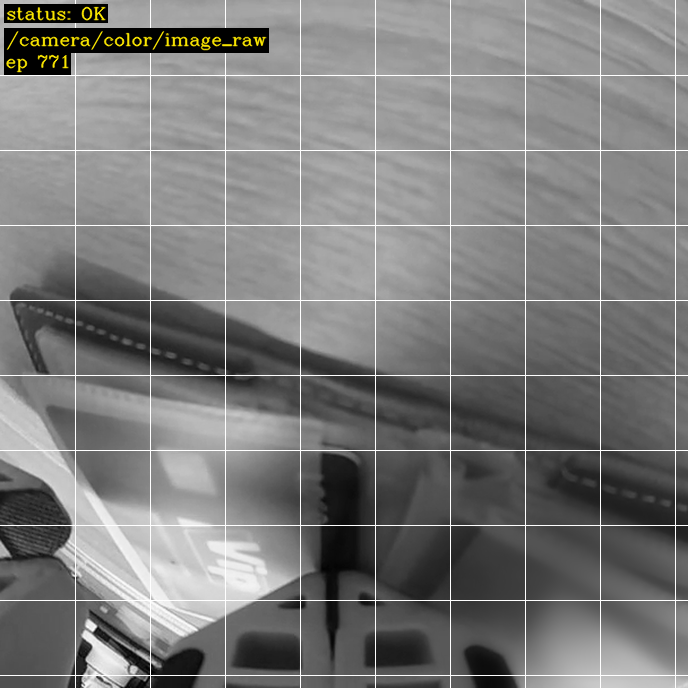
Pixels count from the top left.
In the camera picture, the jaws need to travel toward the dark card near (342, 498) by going up.
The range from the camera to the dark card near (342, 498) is 0.070 m.
